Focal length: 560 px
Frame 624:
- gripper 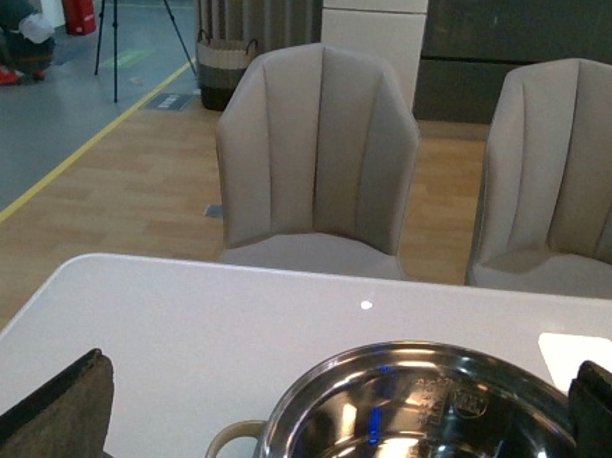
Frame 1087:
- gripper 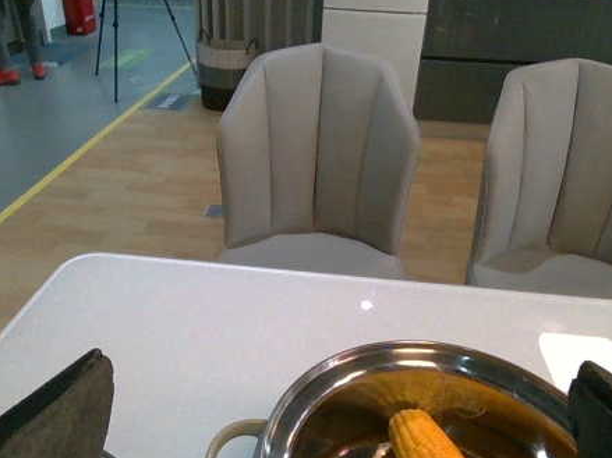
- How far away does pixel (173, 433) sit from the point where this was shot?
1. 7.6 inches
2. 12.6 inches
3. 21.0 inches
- 3
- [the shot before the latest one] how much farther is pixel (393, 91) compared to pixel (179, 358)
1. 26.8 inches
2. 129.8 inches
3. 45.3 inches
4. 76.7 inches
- 1
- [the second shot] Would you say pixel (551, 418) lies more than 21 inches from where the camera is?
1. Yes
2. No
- 2
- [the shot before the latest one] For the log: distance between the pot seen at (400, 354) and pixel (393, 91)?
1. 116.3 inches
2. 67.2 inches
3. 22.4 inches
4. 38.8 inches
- 4
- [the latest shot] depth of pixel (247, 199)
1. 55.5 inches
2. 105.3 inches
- 1
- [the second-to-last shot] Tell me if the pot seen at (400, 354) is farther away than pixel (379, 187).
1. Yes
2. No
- 2
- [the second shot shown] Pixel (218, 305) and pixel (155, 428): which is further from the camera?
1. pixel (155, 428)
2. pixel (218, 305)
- 2
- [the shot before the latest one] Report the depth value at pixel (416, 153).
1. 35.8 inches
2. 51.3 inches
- 2
